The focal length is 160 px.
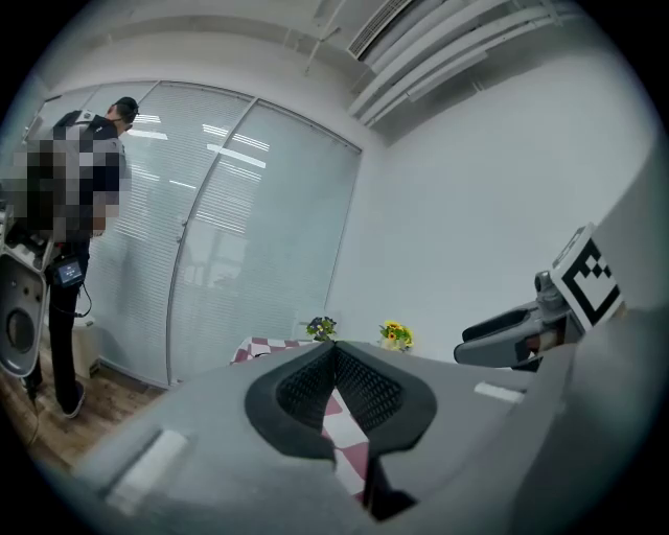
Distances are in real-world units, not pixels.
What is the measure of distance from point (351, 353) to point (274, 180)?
3.994 feet

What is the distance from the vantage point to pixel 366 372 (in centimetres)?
7.4

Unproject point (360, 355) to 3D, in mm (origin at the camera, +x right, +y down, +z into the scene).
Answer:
(15, 52, 84)

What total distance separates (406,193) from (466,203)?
0.505 meters

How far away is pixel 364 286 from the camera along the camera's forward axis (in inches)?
48.12

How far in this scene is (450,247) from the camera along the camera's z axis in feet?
2.391

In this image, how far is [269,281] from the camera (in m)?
1.012

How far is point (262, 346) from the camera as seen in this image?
0.525 meters

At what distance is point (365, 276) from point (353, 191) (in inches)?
29.12

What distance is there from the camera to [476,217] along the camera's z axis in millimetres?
627

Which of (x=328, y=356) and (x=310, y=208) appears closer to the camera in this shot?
(x=328, y=356)

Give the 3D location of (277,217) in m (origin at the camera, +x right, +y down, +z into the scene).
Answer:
(-0.396, -0.337, 1.027)

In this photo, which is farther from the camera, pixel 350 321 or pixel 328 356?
pixel 350 321

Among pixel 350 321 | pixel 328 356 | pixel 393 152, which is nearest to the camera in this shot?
pixel 328 356

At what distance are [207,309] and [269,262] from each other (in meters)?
0.512

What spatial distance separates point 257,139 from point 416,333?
167.3 cm

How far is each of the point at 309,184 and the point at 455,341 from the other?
1342mm

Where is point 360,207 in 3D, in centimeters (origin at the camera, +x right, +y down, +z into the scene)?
(21.9, -51.8, 131.9)

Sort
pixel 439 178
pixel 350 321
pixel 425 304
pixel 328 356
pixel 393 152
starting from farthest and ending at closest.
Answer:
pixel 393 152, pixel 350 321, pixel 439 178, pixel 425 304, pixel 328 356

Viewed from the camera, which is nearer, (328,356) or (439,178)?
(328,356)

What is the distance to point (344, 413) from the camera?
0.289 meters

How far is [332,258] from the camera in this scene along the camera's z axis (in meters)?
1.228

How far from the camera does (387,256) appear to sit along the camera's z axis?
3.636 ft
